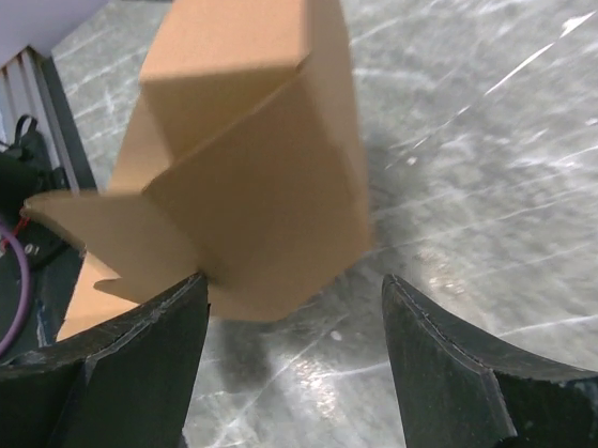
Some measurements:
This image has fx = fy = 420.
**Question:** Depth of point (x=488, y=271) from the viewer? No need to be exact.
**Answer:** 11 inches.

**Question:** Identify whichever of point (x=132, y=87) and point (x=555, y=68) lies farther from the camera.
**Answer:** Point (x=132, y=87).

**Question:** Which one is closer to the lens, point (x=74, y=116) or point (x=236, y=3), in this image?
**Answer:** Point (x=236, y=3).

